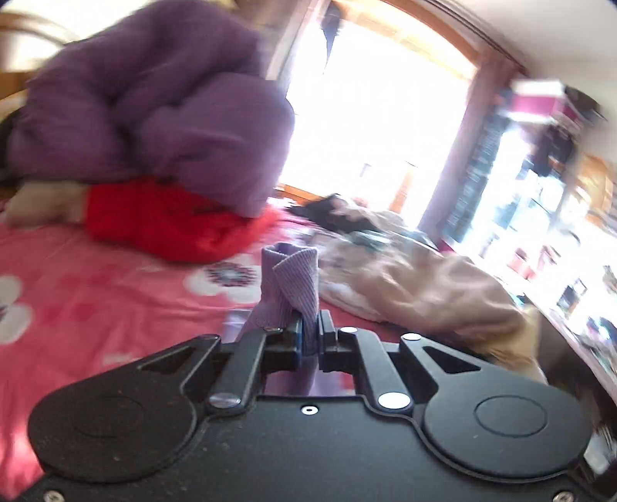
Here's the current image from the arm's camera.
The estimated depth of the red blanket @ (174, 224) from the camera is 59.8 cm.
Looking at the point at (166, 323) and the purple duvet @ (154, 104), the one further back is the purple duvet @ (154, 104).
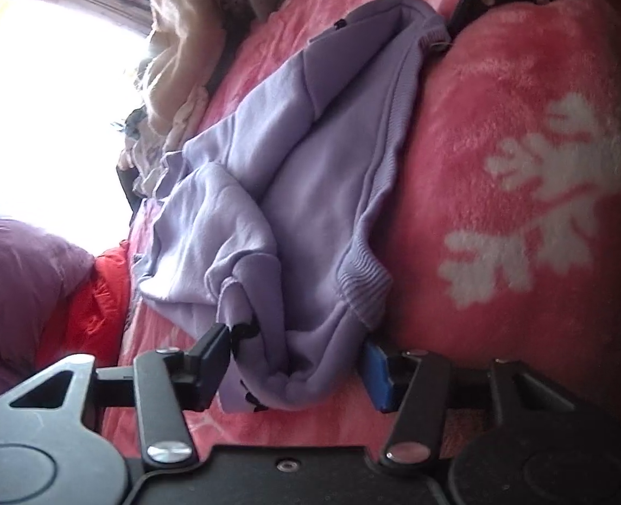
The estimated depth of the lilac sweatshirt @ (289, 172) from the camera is 25.1 cm.
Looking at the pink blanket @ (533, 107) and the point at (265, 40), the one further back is the point at (265, 40).
